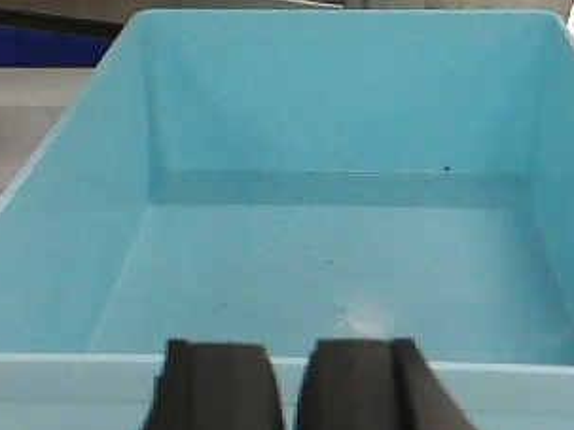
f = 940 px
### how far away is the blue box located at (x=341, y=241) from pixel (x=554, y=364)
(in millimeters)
That's roughly 129 millimeters.

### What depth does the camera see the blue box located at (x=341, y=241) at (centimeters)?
48.9 centimeters, roughly.

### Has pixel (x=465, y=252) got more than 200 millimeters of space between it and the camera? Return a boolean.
true

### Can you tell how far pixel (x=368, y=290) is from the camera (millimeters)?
It's about 452 millimeters away.

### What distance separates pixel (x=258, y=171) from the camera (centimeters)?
Depth: 56.2 centimeters.

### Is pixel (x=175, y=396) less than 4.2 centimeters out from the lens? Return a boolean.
false

